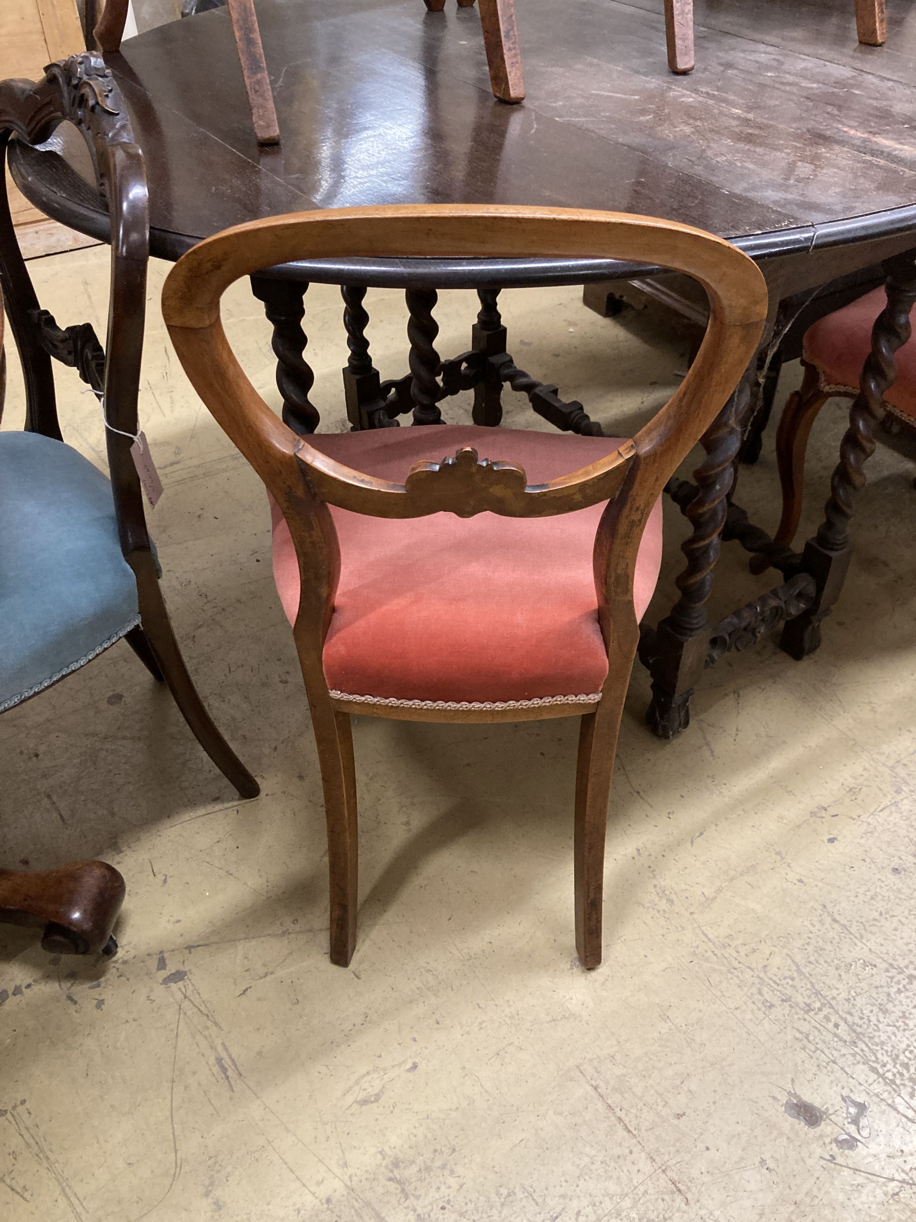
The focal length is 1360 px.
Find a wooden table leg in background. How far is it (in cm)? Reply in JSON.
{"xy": [695, 574], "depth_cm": 184.0}
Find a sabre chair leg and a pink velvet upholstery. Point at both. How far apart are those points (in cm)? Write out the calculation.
Sabre chair leg: at (596, 812), depth ≈ 162.6 cm
Pink velvet upholstery: at (467, 579), depth ≈ 148.8 cm
Offset in the image plane ≈ 31.6 cm
Depth offset = 162.6 − 148.8 = 13.8 cm
Straight-line distance = √(offset in the image plane² + depth offset²) = √(31.6² + 13.8²) = 34.5 cm
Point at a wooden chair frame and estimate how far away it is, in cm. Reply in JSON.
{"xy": [462, 474], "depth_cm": 127.1}
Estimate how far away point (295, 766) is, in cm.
200.4
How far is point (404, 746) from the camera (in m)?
2.03
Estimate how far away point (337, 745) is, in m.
1.57
